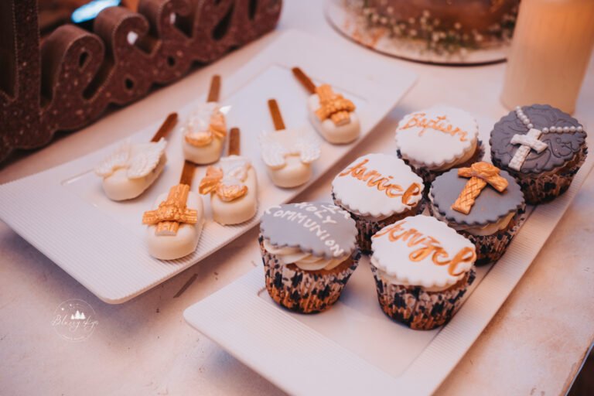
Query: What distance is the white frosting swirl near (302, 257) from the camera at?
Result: about 22.9 in
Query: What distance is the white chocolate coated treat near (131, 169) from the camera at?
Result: about 27.3 in
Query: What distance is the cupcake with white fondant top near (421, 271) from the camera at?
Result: about 22.5 in
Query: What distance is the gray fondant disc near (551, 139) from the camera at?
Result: about 26.1 in
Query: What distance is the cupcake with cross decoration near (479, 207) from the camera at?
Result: about 24.3 in
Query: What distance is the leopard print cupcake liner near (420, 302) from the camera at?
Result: about 22.7 in
